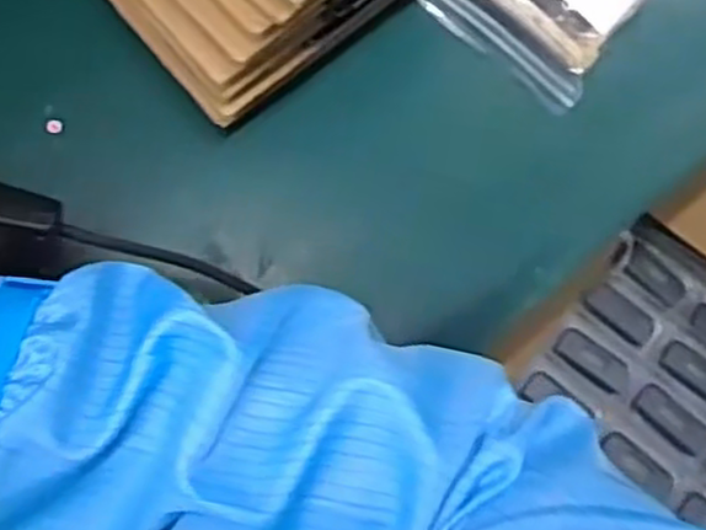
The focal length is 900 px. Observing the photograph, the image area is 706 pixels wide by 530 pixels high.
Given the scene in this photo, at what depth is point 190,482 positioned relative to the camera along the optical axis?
0.297m

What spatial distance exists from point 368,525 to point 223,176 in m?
0.170

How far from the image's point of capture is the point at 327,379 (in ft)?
1.086

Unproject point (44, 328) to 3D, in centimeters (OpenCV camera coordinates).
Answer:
(-10.7, 2.3, 30.6)

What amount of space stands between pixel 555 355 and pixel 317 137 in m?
0.643

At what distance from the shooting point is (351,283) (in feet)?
1.398

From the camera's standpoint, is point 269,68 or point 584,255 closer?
point 269,68

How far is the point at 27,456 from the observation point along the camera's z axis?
0.283 m

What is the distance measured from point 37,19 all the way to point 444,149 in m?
0.212

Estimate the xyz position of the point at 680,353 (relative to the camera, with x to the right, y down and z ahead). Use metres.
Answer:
(0.337, 0.087, 1.033)

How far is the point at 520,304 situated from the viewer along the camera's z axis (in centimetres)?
42.8

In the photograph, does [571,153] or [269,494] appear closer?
[269,494]

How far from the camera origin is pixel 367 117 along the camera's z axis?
44.5 cm

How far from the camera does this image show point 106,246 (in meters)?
0.368

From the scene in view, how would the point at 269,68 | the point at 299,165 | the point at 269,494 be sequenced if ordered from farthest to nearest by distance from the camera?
the point at 299,165 > the point at 269,68 > the point at 269,494

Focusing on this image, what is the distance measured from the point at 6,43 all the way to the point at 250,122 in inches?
5.09

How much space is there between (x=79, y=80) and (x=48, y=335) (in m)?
0.164

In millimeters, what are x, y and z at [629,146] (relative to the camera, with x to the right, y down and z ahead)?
(127, -57, 442)

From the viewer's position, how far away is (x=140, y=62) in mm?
421

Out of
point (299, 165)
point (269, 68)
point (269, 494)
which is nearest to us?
point (269, 494)

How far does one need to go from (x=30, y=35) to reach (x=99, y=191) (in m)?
0.092

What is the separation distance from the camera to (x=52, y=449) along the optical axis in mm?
286

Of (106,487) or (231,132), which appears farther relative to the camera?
(231,132)
